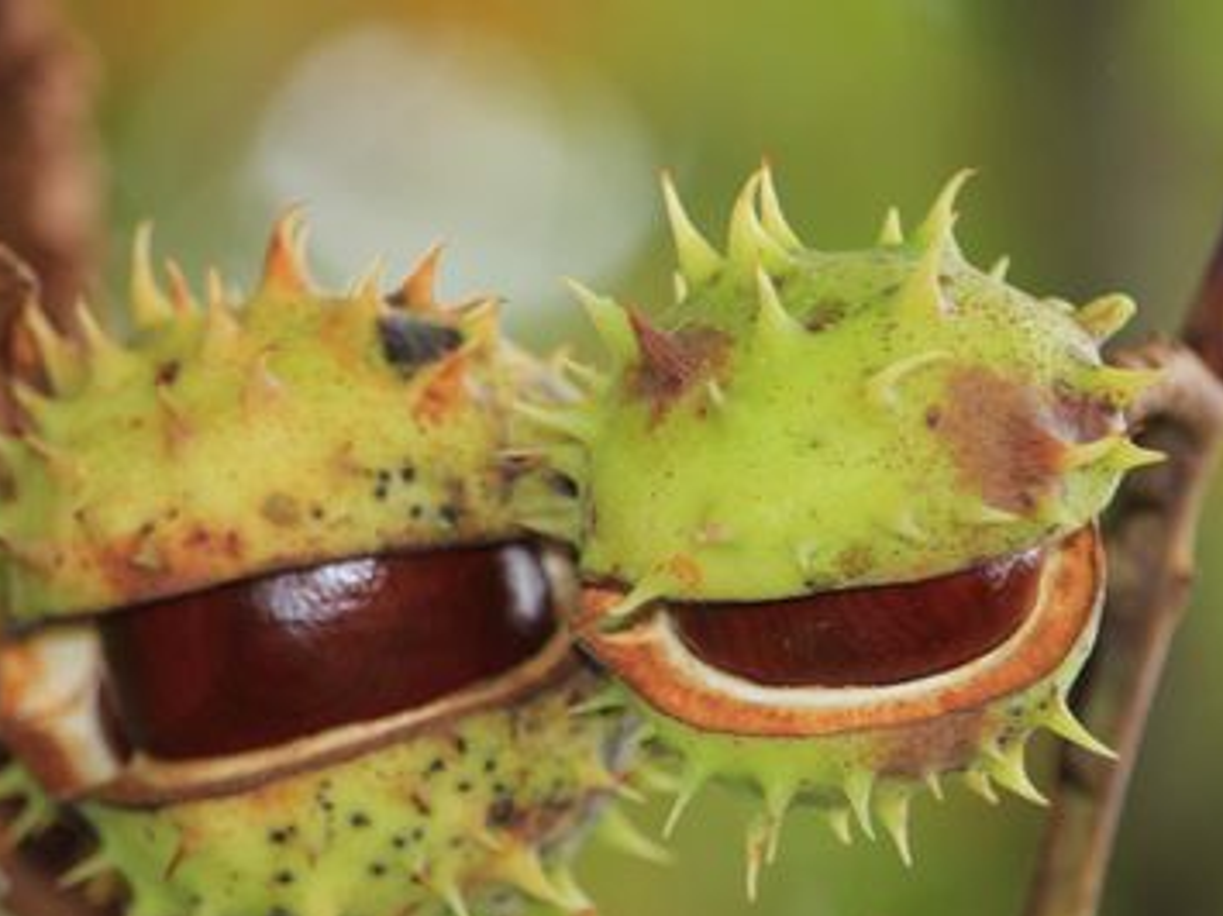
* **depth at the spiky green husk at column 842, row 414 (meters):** 0.268
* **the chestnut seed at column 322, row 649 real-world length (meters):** 0.038
